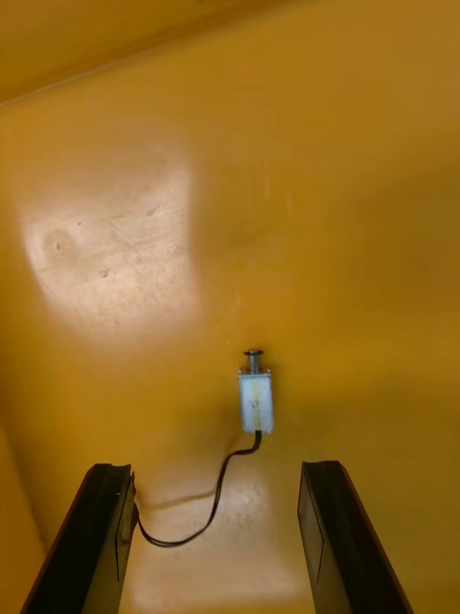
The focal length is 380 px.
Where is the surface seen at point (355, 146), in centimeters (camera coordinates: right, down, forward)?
(4.4, -4.9, 12.1)

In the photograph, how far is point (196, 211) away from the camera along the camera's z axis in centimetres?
13.1

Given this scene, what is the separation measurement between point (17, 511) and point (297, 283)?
0.464 feet

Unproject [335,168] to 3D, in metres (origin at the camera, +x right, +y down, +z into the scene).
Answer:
(0.038, -0.042, 0.123)

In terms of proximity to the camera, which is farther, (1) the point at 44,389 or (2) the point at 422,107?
(1) the point at 44,389

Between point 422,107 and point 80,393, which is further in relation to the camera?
point 80,393

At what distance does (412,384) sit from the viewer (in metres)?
0.129

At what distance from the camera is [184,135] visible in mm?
128

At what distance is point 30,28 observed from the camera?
0.114 metres

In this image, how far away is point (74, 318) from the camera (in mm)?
142

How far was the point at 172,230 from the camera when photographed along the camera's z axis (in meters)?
0.133

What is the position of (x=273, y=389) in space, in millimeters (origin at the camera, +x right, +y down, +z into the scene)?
(19, 33, 136)

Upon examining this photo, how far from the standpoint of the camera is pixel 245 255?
0.429ft

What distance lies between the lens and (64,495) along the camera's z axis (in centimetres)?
15.4

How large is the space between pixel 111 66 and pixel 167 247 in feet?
0.210

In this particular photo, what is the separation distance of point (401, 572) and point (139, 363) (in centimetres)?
12.6

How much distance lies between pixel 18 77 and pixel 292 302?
0.121 metres

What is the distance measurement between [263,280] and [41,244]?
3.27 inches

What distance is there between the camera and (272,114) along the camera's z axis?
0.123 m
